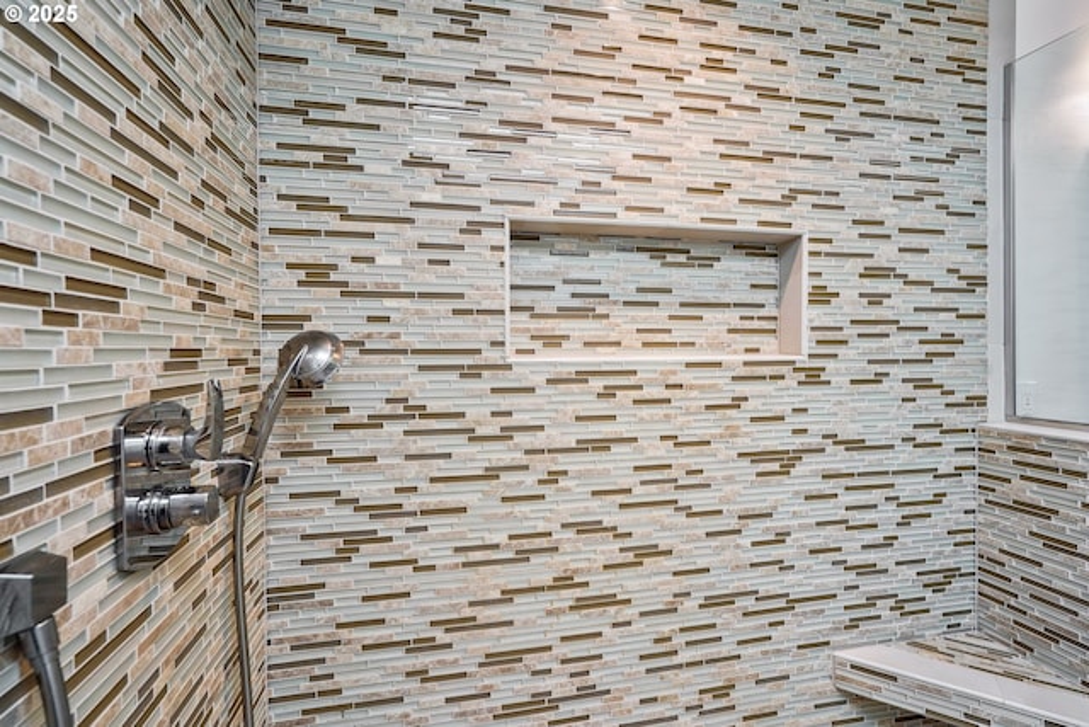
How long is the shower niche at (652, 290) physically? Answer in a sentence. The maximum extent of the shower niche at (652, 290) is roughly 56.0cm.
Work out how long the handheld shower head at (291, 370) is. Answer in a sentence. The physical length of the handheld shower head at (291, 370) comes to roughly 26.4cm.
Camera-to-handheld shower head at (291, 370) range? Answer in a sentence. The handheld shower head at (291, 370) is at a depth of 90.9cm.
